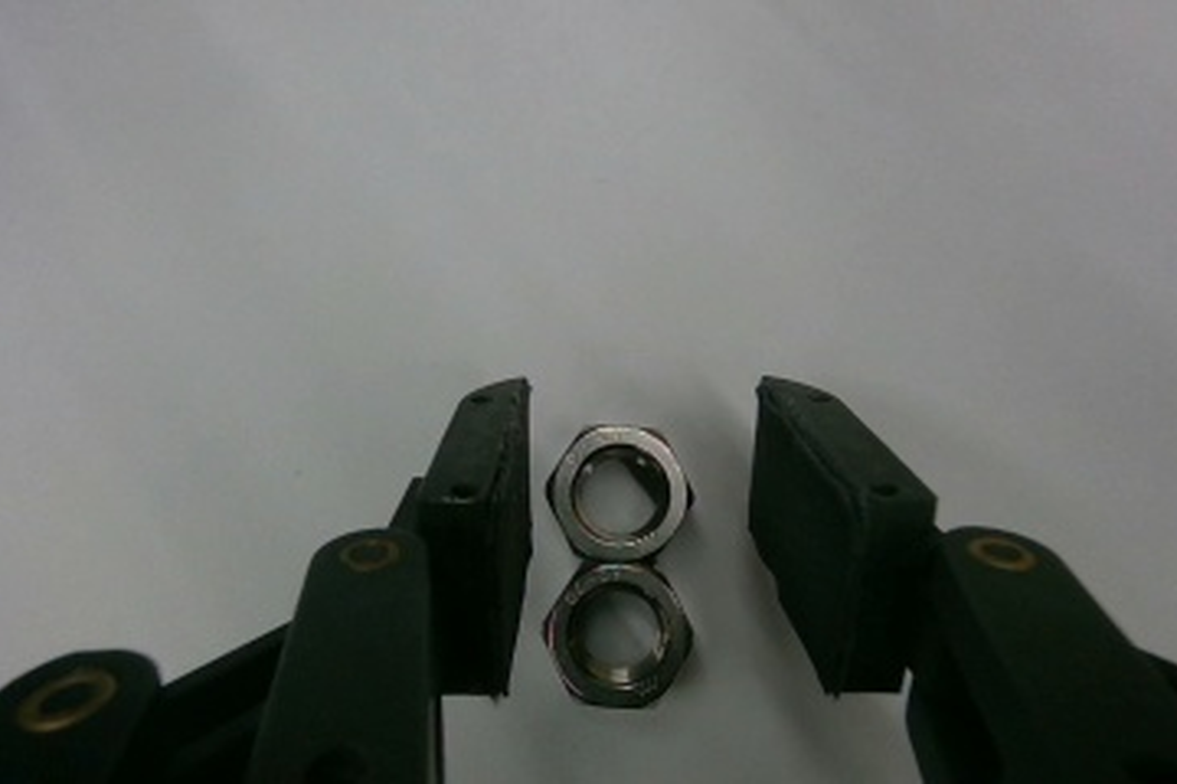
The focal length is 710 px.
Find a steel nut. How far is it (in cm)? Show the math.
Location: (613, 684)
Edge pixels: (544, 637), (691, 637)
Size in the image = 691 - 544 = 147 px
True size ≈ 2.2 cm
Distance from the camera = focal length * true size / size in the image = 710 * 2.2 / 147 = 10.6 cm
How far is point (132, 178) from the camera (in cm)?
13.9
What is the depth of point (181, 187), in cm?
13.8
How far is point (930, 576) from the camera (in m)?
0.07
